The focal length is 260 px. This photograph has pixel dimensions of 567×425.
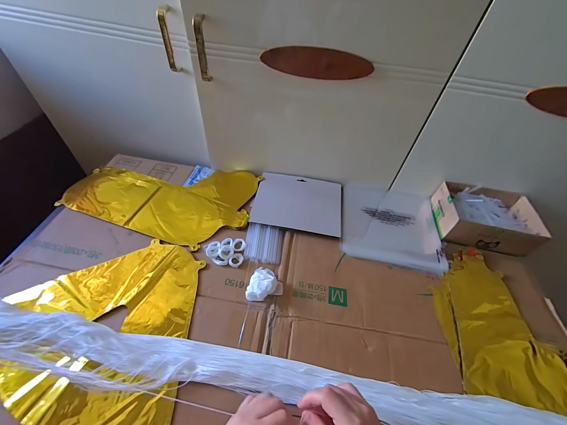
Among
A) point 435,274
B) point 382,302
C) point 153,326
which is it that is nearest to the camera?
point 153,326

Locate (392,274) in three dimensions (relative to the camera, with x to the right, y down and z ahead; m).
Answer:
(0.215, 0.123, 0.508)

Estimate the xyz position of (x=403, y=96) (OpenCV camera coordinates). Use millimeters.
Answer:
(294, -285, 632)

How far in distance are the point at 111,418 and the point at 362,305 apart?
396 mm

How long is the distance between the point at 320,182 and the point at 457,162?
0.329 meters

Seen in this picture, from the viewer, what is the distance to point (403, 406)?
0.353m

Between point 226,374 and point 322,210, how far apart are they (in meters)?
0.403

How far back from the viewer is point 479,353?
0.418 metres

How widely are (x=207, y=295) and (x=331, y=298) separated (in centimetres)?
21.8

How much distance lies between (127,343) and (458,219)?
0.626m

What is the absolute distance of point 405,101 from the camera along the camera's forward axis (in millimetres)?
631

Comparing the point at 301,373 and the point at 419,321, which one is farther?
the point at 419,321

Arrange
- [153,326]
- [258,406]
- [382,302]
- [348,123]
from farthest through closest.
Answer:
[348,123] > [382,302] > [153,326] > [258,406]

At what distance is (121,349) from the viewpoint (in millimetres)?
364

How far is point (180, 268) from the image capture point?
46.8cm

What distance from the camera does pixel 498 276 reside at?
51.3 cm

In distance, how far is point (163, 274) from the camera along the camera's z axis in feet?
1.498

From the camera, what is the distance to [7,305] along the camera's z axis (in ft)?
1.308

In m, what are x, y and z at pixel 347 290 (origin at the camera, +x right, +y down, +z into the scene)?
(0.117, 0.144, 0.473)

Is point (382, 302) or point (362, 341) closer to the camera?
point (362, 341)

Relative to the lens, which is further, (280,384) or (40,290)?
(40,290)

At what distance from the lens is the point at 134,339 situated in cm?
37.6

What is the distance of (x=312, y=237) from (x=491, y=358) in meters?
0.354
